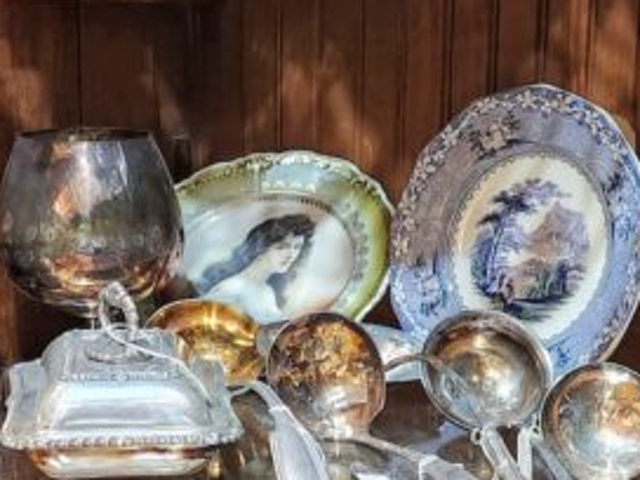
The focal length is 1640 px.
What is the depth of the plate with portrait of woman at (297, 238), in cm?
136.8
